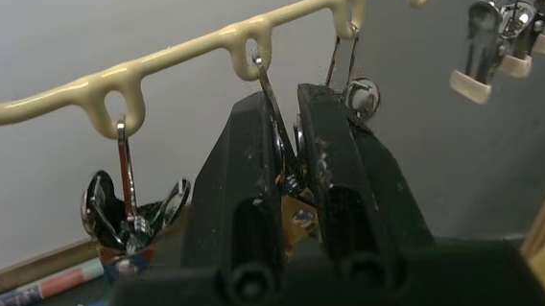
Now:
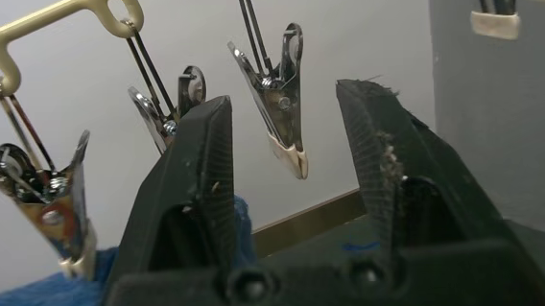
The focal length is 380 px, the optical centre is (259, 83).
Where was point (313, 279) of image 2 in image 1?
on the gripper
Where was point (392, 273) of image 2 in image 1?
on the gripper
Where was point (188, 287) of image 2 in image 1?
on the gripper
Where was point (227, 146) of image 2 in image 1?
on the gripper
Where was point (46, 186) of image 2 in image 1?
moved
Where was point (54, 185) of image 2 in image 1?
moved
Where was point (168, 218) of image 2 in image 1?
on the gripper
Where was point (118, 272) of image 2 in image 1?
on the gripper
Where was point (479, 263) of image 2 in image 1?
on the gripper
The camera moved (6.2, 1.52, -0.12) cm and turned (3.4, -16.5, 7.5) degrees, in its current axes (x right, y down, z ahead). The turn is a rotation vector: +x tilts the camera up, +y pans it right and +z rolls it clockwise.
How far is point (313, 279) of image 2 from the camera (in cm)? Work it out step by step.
In image 1: it moves with the camera, so can't triangulate
Depth ~ 5.9 cm
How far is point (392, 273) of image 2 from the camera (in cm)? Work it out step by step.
In image 1: it moves with the camera, so can't triangulate
Depth ~ 5.6 cm
